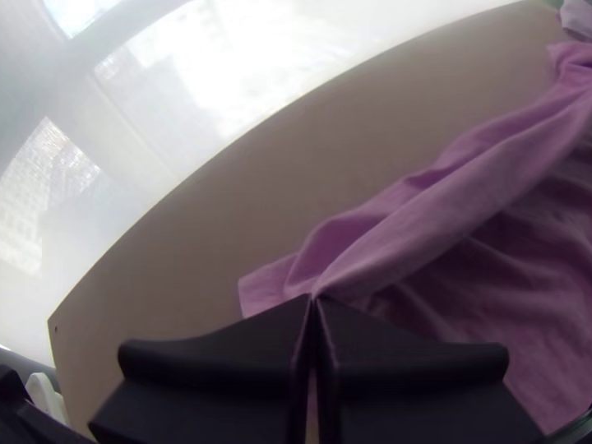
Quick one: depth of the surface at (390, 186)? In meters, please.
0.204 m
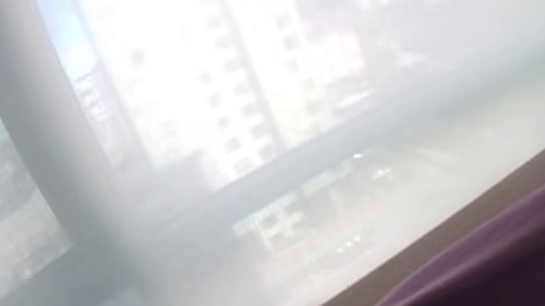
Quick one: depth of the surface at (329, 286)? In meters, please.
0.921 m
